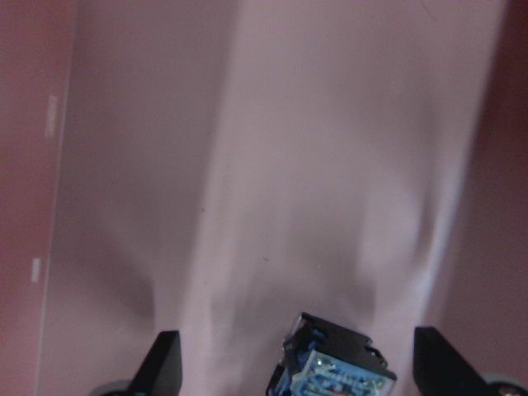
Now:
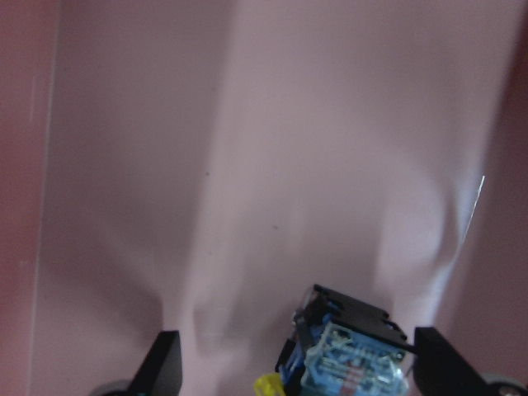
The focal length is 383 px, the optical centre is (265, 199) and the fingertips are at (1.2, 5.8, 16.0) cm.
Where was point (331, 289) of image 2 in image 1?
[317, 316]
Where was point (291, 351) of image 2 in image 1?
[280, 375]
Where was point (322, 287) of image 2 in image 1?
[309, 315]
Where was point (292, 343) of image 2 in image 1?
[281, 368]
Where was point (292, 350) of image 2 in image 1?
[281, 374]
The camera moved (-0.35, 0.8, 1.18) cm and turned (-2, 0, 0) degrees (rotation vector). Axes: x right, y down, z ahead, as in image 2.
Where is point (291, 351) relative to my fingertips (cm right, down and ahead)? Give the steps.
In image 1: (280, 375)
Lens distortion: small
Corrected for the turn = (280, 375) rotated by (2, 0, 0) degrees = (280, 359)
Parallax in x = 280 − 291 = -11 px
Pixels from centre = 280 − 265 = 15 px
Depth = (focal length × move right − pixels from centre × move ahead) / parallax = (383 × (-0.35) − 15 × 1.18) / (-11) = (-134.05 − 17.7) / (-11) = -151.75 / (-11) = 13.8 cm
Right of the camera = (x − centre x) × depth / focal length = (291 − 265) × 13.8 / 383 = 0.9 cm
Down from the camera = (y − centre y) × depth / focal length = (351 − 199) × 13.8 / 383 = 5.5 cm
From the fingertips = (right, down, depth) − fingertips = (0.9, 5.5, 13.8) − (1.2, 5.8, 16.0) = (-0.3, -0.3, -2.2) cm
Between the fingers? yes
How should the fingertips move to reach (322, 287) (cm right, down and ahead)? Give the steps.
In image 1: (309, 315)
Lens distortion: small
Corrected for the turn = (309, 315) rotated by (2, 0, 0) degrees = (309, 301)
Parallax in y = 301 − 287 = 14 px
Pixels from centre = 301 − 199 = 102 px
Depth = (focal length × move down − pixels from centre × move ahead) / parallax = (383 × 0.8 − 102 × 1.18) / 14 = (306.4 − 120.36) / 14 = 186.04 / 14 = 13.3 cm
Right of the camera = (x − centre x) × depth / focal length = (322 − 265) × 13.3 / 383 = 2.0 cm
Down from the camera = (y − centre y) × depth / focal length = (287 − 199) × 13.3 / 383 = 3.1 cm
From the fingertips = (right, down, depth) − fingertips = (2.0, 3.1, 13.3) − (1.2, 5.8, 16.0) = (0.8, -2.7, -2.7) cm
Between the fingers? no
